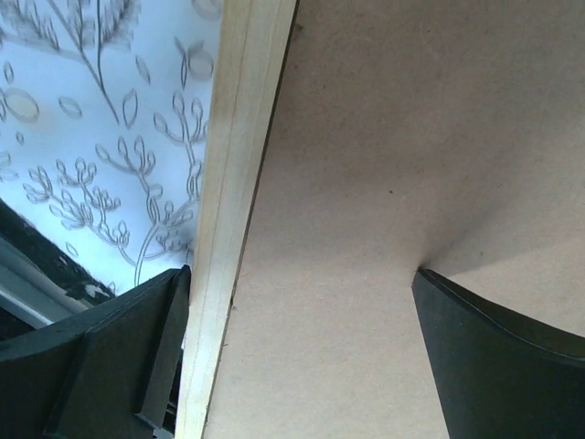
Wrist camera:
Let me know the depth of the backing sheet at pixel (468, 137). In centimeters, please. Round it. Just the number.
12

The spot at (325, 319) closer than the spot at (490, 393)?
Nope.

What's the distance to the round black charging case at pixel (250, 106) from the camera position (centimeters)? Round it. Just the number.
Not visible.

